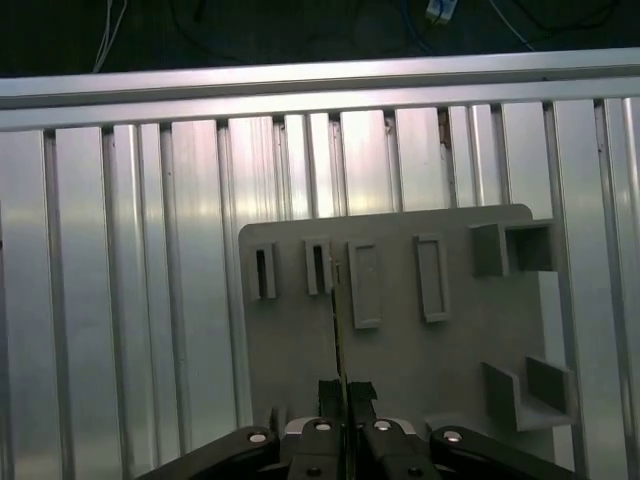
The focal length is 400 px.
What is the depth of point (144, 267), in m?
0.274
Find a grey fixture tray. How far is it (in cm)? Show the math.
Position in the image: (438, 290)
Endpoints: (249, 351), (541, 329)
Span in the image = √((541 - 249)² + (351 - 329)²) = 293 px
True span ≈ 20.3 cm
Depth = focal length · true span / span in the image = 400 · 20.3 / 293 = 27.7 cm
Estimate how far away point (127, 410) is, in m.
0.269
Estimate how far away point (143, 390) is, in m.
0.269
